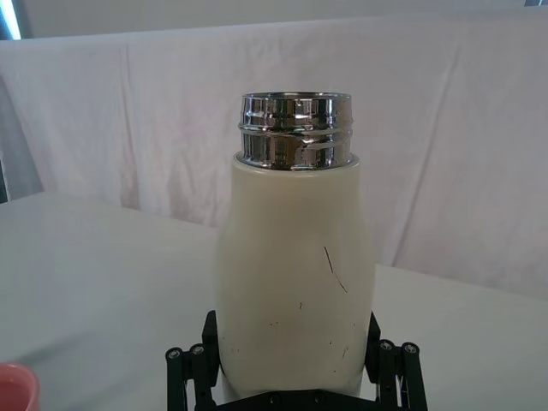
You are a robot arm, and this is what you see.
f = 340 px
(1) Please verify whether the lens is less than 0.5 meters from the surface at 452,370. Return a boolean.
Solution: true
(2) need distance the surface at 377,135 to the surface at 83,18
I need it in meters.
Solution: 0.857 meters
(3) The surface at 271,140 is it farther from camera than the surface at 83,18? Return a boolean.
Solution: false
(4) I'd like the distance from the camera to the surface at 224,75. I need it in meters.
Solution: 0.532 meters
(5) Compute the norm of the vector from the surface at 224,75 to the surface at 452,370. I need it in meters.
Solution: 0.487 meters
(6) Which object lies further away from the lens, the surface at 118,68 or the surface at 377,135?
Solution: the surface at 118,68
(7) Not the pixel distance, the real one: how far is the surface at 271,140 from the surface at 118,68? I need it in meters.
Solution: 0.634 meters
